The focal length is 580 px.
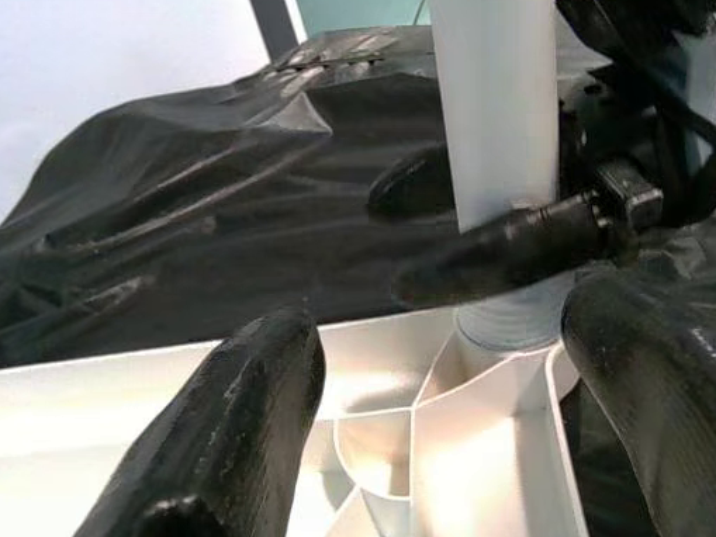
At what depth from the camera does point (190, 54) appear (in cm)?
69.3

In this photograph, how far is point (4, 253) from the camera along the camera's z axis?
43.4 centimetres

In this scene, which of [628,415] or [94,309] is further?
[94,309]

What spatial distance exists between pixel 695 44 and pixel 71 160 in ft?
1.698

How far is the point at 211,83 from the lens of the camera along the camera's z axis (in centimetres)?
72.5

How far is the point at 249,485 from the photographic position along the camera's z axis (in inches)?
2.66

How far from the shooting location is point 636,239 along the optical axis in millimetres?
199

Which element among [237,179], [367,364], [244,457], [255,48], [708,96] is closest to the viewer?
[244,457]

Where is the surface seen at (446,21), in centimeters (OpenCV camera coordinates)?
(2.8, -7.8, 17.8)

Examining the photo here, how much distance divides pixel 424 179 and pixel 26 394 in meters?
0.220

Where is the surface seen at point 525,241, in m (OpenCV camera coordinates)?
(0.060, -0.009, 0.202)

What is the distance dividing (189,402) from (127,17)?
658 mm

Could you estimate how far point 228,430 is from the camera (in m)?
0.067

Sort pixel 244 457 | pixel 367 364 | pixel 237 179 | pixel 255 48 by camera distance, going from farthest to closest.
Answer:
pixel 255 48 → pixel 237 179 → pixel 367 364 → pixel 244 457

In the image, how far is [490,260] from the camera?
0.678 feet

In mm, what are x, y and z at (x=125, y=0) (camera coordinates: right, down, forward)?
(-247, -285, 615)

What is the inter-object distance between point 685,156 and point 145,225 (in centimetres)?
36.5

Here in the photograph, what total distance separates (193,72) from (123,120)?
195 millimetres

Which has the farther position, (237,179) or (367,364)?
(237,179)

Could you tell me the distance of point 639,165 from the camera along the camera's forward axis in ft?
0.649

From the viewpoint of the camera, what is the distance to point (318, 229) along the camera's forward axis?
385mm

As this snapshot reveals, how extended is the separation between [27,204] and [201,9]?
322mm

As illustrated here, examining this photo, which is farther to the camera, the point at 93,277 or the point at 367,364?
the point at 93,277
